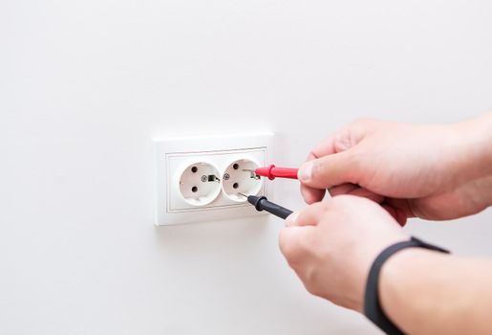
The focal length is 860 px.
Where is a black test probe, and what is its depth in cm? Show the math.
Pixel: (267, 206)
Endpoints: (238, 193), (289, 214)
Span in pixels = √((289 - 238)² + (214 - 193)²) = 55 px
Actual span ≈ 4.9 cm
Distance = focal length · actual span / span in pixels = 860 · 4.9 / 55 = 76.6 cm
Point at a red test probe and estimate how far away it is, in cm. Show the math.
Pixel: (274, 172)
Endpoints: (244, 170), (296, 173)
Span in pixels = √((296 - 244)² + (173 - 170)²) = 52 px
Actual span ≈ 4.7 cm
Distance = focal length · actual span / span in pixels = 860 · 4.7 / 52 = 77.7 cm
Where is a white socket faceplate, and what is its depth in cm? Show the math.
Pixel: (221, 160)
Endpoints: (156, 195), (271, 151)
Span in pixels = √((271 - 156)² + (195 - 151)²) = 123 px
Actual span ≈ 11.0 cm
Distance = focal length · actual span / span in pixels = 860 · 11.0 / 123 = 76.9 cm
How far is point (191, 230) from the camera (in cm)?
78.3
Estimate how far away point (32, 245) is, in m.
0.728
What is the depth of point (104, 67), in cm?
72.1
